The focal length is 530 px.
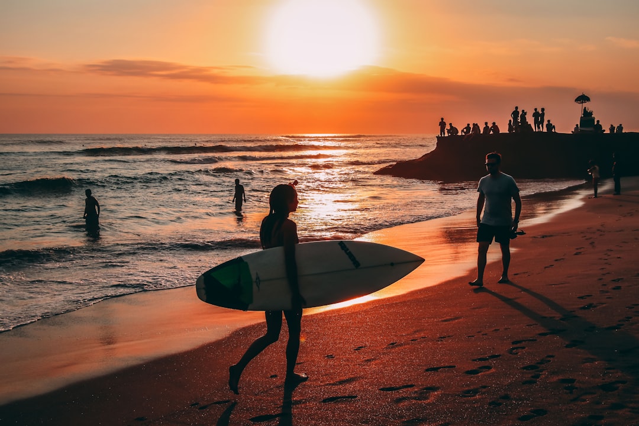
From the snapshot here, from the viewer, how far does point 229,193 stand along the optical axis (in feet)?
105

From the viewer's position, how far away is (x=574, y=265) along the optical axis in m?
8.03

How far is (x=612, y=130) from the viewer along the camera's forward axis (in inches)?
1741

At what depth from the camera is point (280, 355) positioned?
5.31 m

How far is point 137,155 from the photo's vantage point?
6706 cm

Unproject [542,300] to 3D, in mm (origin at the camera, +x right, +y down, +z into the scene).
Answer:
(2619, 1023, 6188)

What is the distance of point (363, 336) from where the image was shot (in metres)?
5.58

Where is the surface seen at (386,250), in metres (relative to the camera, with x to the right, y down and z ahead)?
(0.72, 0.40, 5.67)

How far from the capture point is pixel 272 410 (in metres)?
3.98

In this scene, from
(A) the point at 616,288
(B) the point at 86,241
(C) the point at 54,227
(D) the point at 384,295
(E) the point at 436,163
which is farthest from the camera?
(E) the point at 436,163

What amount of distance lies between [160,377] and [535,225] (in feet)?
38.9

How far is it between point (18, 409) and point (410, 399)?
134 inches

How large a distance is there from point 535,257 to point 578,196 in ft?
51.8

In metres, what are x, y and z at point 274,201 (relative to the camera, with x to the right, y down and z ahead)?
(-0.37, -0.09, 4.29)

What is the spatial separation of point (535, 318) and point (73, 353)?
5.24 m

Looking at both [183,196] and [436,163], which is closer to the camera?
[183,196]

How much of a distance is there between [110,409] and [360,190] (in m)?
29.8

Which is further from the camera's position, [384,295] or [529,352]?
[384,295]

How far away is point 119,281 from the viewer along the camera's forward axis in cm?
1024

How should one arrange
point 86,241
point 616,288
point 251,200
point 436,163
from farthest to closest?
1. point 436,163
2. point 251,200
3. point 86,241
4. point 616,288

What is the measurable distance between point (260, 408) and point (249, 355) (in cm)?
51

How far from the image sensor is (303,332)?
6035 millimetres
